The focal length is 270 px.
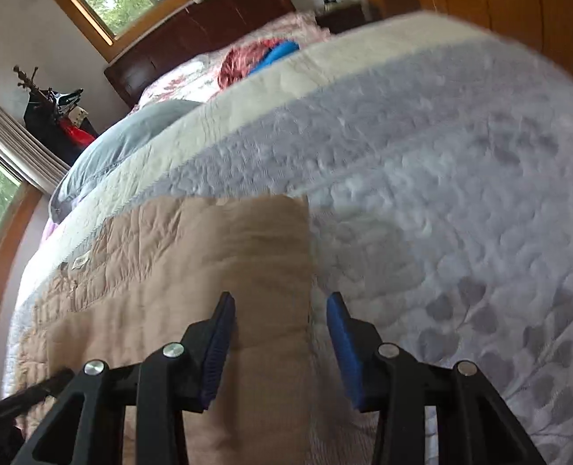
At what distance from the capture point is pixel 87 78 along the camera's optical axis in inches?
70.42

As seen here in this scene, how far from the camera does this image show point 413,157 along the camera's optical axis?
21.1 cm

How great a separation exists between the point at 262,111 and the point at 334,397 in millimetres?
351

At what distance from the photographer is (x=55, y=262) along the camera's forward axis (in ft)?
1.605

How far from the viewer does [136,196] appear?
0.395m

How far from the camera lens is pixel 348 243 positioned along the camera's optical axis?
19.8 centimetres

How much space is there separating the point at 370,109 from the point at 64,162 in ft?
7.463

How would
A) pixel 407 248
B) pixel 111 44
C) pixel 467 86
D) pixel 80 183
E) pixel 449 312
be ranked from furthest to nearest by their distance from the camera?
pixel 111 44
pixel 80 183
pixel 467 86
pixel 407 248
pixel 449 312

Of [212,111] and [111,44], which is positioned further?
[111,44]

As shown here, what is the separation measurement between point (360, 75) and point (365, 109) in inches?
3.47

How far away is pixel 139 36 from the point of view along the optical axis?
1.733 meters

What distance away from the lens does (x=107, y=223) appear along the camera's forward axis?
0.359 m

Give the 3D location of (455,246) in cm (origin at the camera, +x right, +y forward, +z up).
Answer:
(11.6, 16.1, -1.0)

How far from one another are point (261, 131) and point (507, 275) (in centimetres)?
30.5

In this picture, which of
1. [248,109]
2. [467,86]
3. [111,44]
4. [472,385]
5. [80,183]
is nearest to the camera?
[472,385]

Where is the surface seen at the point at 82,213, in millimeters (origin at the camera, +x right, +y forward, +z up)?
(-498, 528, 47)

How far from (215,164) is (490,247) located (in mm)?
308

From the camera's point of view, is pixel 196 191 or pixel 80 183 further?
pixel 80 183

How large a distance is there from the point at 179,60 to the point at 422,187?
2.538 meters

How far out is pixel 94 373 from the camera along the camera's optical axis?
6.0 cm

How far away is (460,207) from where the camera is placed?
0.563 ft

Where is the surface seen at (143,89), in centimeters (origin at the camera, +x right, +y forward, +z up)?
(-134.5, 205.2, 136.1)

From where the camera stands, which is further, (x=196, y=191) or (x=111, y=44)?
(x=111, y=44)
